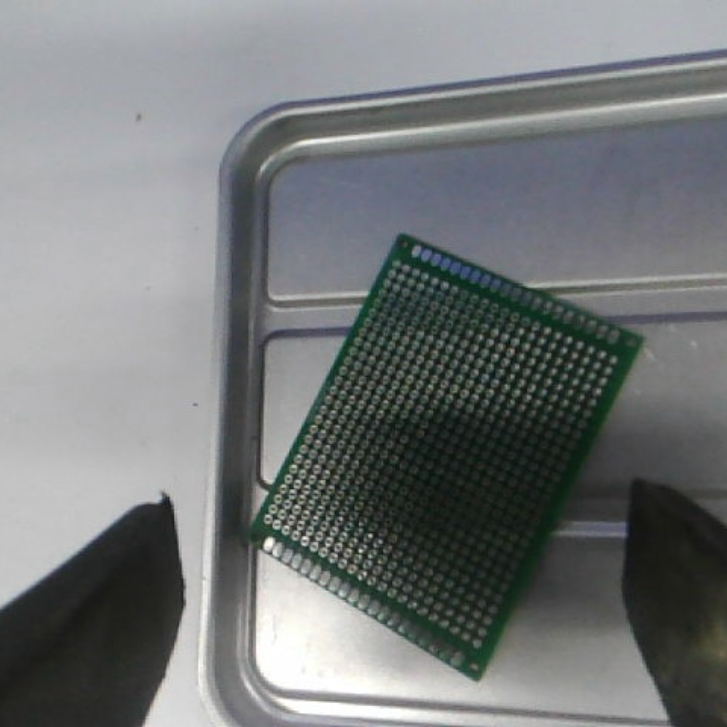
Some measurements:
- Distance of the tray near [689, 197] from the lens?
A. 9.6cm
B. 3.3cm
C. 16.4cm
D. 5.6cm
- C
- sideways move needed to align with the tray?
A. 6.3cm left
B. 6.3cm right
- B
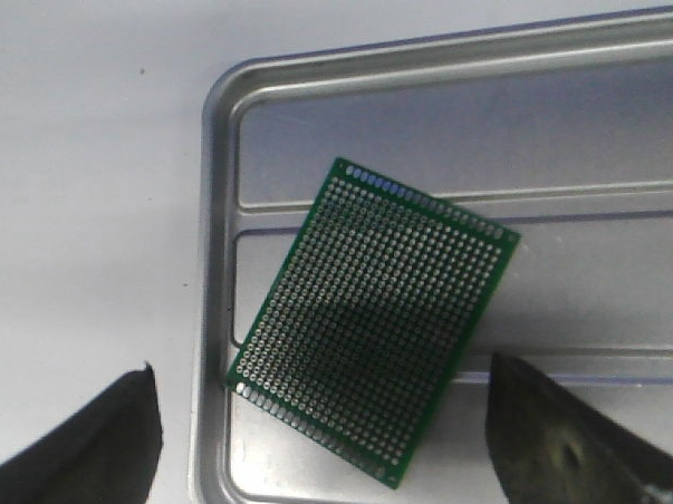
- Distance of the tray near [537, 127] from the lens?
A. 16.2cm
B. 3.8cm
C. 33.6cm
D. 7.8cm
- A
- sideways move needed to align with the tray?
A. 6.2cm right
B. 6.2cm left
- A
